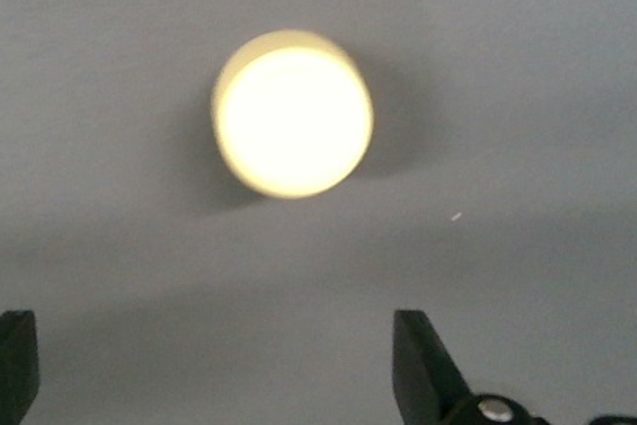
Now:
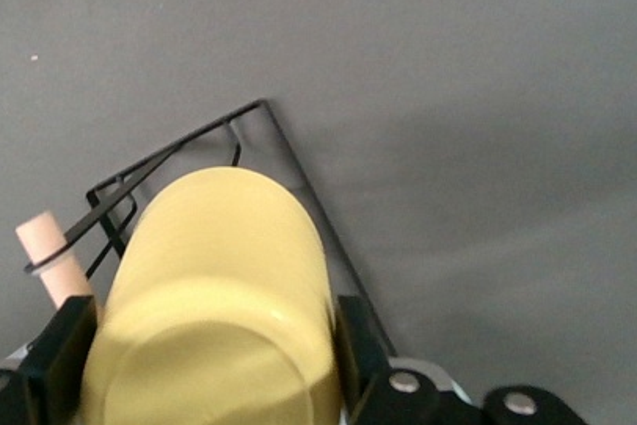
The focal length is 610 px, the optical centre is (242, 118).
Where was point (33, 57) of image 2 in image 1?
out of view
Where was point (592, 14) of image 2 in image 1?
[140, 242]
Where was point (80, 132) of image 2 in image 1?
out of view
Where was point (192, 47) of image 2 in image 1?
out of view
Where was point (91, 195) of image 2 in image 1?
out of view
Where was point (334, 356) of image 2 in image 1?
moved
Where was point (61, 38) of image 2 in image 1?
out of view
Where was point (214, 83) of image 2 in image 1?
out of view
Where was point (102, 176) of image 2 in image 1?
out of view
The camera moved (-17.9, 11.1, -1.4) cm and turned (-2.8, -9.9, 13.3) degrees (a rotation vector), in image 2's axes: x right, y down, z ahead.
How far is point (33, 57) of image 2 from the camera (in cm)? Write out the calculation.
Match in image 1: out of view, so can't triangulate
Depth by eye ≈ 38.9 cm
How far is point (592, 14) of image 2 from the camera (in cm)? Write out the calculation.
Match in image 1: (140, 242)
Lens distortion: small
With the camera's turn undone = (140, 242) rotated by (2.8, 9.9, -13.3) degrees = (273, 218)
Parallax in x = 273 - 592 = -319 px
Pixels from centre = 273 - 242 = 31 px
Depth = (focal length × move right - pixels from centre × move ahead) / parallax = (610 × (-17.9) - 31 × (-1.4)) / (-319) = (-10919 - (-43.4)) / (-319) = -10875.6 / (-319) = 34.1 cm
